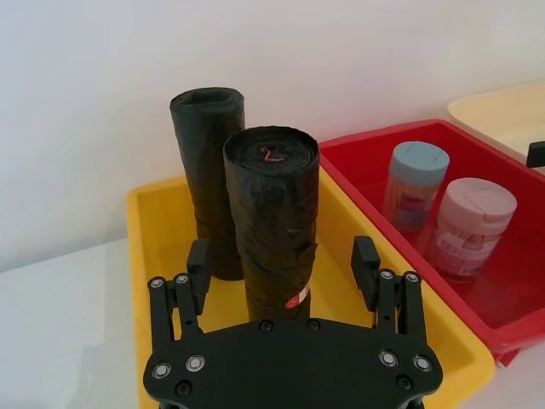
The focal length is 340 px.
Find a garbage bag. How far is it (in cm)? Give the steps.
Pixel: (271, 161)
Edges: (235, 224), (315, 220)
Size in the image = sqrt((315 - 235)^2 + (224 - 220)^2) = 80 px
Actual size: about 4.0 cm
Distance from the camera = focal length * actual size / size in the image = 340 * 4.0 / 80 = 17.0 cm
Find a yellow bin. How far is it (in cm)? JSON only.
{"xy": [159, 208], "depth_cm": 31.6}
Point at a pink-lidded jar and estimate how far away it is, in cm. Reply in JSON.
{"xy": [478, 208], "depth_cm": 25.0}
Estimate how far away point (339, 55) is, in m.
0.34
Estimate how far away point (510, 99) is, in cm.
46.3
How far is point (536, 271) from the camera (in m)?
0.30
